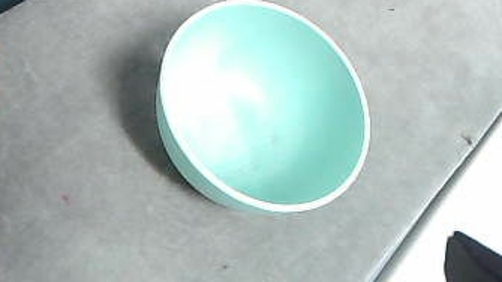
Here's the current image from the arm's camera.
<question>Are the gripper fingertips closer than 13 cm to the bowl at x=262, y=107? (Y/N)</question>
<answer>N</answer>
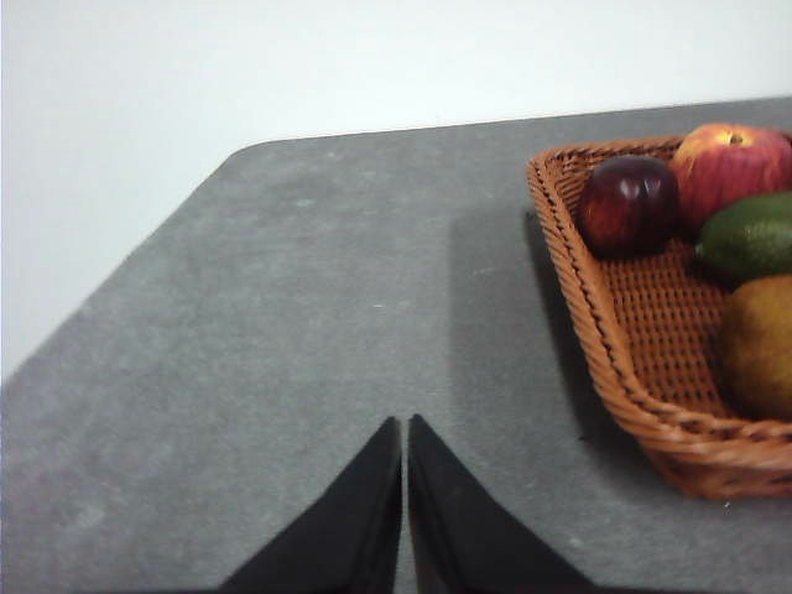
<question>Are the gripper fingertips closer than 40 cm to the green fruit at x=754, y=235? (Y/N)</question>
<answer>Y</answer>
